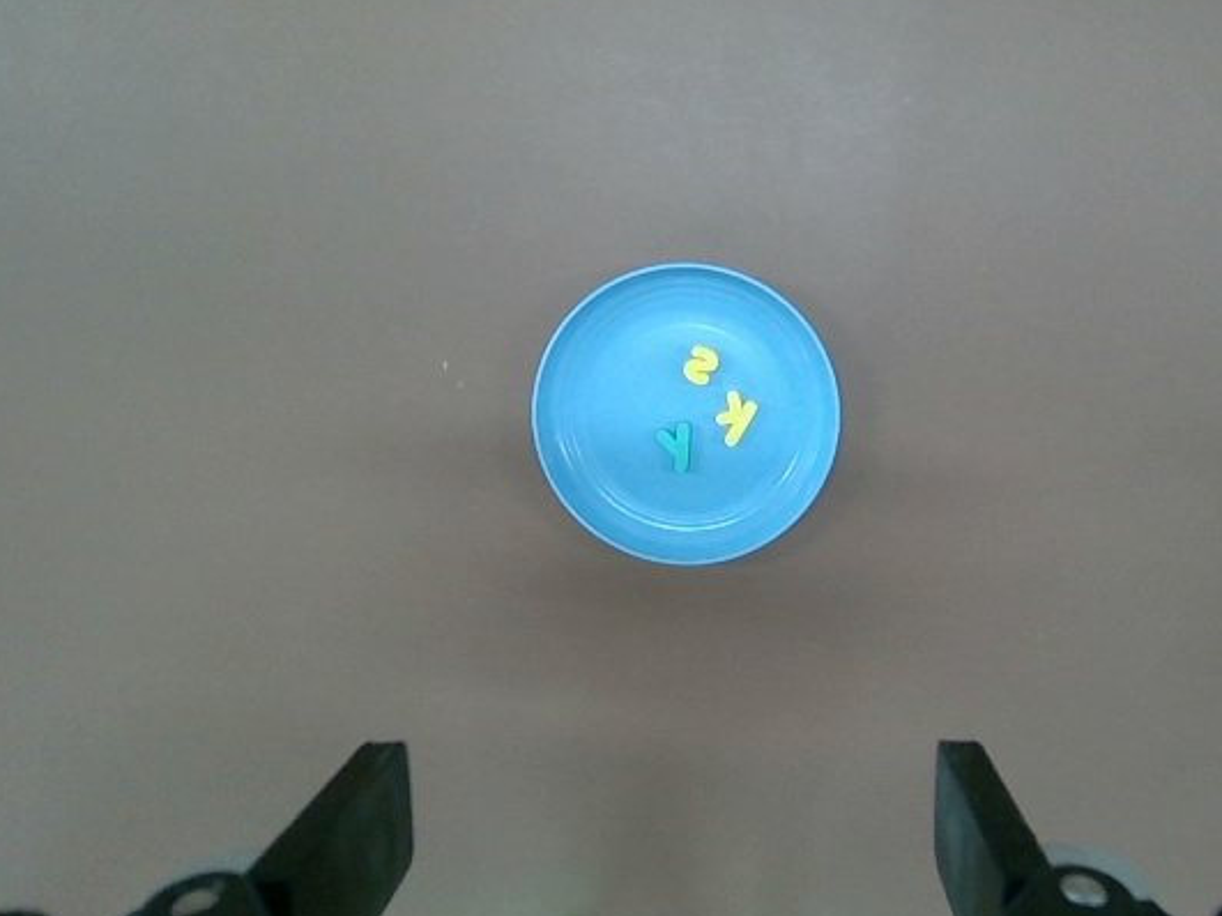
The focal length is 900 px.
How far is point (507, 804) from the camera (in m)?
0.654
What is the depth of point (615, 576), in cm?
62.1
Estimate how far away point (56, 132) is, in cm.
56.6
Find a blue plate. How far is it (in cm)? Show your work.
Position in the image: (686, 413)
Edges: (532, 415), (838, 415)
Apparent size = 838 - 532 = 306 px
Physical size ≈ 19.8 cm
Distance from the camera = focal length · physical size / apparent size = 900 · 19.8 / 306 = 58.2 cm
